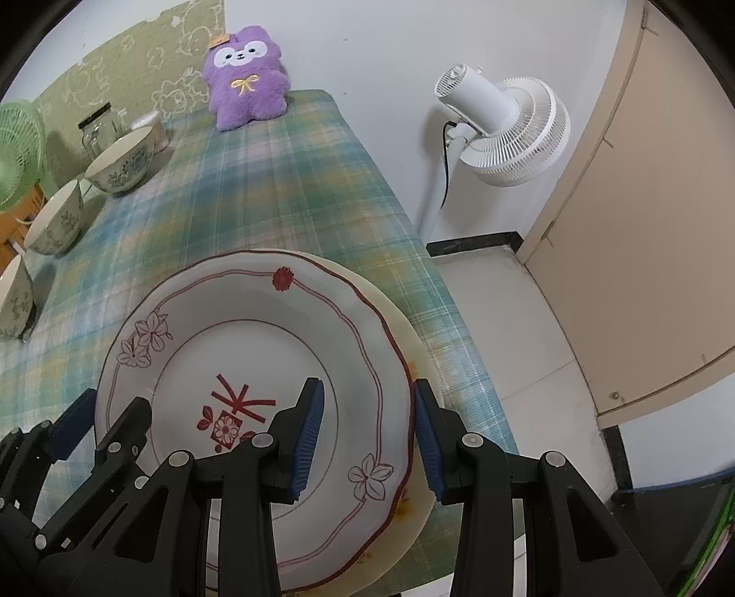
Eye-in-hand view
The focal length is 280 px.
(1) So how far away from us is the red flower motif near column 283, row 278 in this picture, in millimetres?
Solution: About 145mm
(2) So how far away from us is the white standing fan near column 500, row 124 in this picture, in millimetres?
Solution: About 413mm
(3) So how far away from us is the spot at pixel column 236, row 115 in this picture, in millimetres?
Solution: About 326mm
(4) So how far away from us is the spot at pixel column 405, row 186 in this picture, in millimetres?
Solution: About 768mm
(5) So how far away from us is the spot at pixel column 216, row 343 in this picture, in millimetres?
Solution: About 149mm
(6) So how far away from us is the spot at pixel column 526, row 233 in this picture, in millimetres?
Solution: About 1084mm
